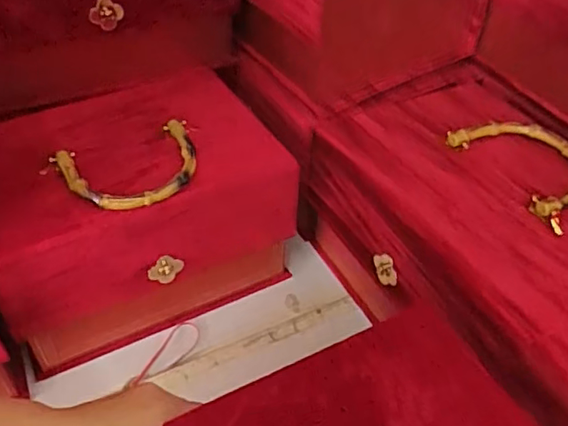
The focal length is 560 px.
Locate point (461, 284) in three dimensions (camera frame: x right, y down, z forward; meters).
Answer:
(0.139, 0.056, 0.451)

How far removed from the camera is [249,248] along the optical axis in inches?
23.52

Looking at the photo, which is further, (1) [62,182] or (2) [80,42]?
(2) [80,42]

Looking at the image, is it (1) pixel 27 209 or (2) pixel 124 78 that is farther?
(2) pixel 124 78

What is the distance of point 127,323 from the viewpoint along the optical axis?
575 mm

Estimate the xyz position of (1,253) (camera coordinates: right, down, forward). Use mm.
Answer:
(-232, 33, 447)

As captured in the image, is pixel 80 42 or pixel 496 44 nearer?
pixel 80 42

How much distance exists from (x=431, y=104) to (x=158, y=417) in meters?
0.46

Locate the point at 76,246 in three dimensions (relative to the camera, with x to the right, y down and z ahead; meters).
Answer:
(-0.181, 0.030, 0.479)

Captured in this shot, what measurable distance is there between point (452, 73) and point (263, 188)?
0.941ft

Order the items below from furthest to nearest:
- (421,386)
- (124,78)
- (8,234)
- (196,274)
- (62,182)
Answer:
(124,78), (196,274), (62,182), (8,234), (421,386)

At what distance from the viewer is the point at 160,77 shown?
649 mm

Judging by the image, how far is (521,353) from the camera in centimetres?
41.3

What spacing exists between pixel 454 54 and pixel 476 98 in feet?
0.21

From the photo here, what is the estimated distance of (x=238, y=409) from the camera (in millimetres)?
371

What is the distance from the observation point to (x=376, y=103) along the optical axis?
0.63 meters

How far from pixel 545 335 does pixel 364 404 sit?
5.85 inches

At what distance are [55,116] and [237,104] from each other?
201 millimetres

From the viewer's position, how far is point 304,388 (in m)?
0.38

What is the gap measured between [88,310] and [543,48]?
1.815 feet

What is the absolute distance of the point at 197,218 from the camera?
0.52 m

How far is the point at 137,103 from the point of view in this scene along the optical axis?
62.9 centimetres

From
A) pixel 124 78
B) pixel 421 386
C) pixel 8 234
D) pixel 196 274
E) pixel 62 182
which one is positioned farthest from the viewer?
pixel 124 78
